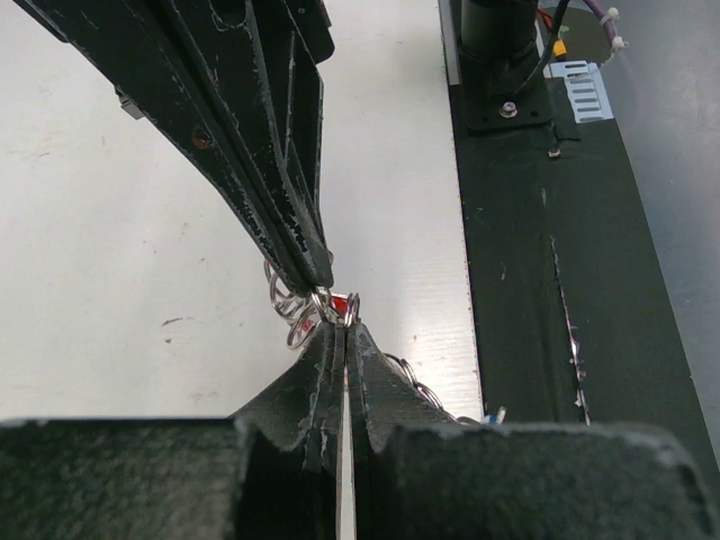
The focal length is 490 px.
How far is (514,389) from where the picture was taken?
0.320m

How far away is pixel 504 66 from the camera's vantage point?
42.6 centimetres

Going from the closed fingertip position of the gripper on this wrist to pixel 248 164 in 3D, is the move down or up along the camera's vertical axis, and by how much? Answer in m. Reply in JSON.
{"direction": "up", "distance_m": 0.048}

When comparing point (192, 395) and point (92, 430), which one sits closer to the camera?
point (92, 430)

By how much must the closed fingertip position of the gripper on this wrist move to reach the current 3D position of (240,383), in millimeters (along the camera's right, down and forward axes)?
(-83, 62, 203)

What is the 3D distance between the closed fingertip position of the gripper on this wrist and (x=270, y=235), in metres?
0.038

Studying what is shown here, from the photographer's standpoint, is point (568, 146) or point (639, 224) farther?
point (568, 146)

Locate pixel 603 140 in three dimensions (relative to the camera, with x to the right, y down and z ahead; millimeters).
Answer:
(194, -104, 392)

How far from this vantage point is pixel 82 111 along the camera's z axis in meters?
0.503

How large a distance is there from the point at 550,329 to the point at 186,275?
28.3 centimetres

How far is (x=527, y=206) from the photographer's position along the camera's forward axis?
379 mm

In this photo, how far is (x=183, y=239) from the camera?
41.6 cm

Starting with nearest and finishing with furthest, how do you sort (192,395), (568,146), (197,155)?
(197,155) < (192,395) < (568,146)

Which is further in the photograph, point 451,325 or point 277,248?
point 451,325

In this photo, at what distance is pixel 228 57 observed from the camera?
119 mm

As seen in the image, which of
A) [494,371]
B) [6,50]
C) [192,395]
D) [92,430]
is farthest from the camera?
[6,50]

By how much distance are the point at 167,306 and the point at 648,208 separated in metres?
0.376

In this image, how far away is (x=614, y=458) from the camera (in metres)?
0.032

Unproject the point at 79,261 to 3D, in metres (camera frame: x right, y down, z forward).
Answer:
(-0.246, -0.007, 0.421)

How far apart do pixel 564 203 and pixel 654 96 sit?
13.1cm

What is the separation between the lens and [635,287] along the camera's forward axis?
336 mm

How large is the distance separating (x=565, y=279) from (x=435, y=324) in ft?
0.318

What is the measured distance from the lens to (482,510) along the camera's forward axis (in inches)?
1.19

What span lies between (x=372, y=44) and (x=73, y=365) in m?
0.396

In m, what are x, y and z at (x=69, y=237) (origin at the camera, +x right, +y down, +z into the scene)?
(-0.263, -0.029, 0.434)

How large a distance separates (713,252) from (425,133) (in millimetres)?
232

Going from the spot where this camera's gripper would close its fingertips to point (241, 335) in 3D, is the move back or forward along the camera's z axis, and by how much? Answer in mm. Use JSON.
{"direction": "forward", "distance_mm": 219}
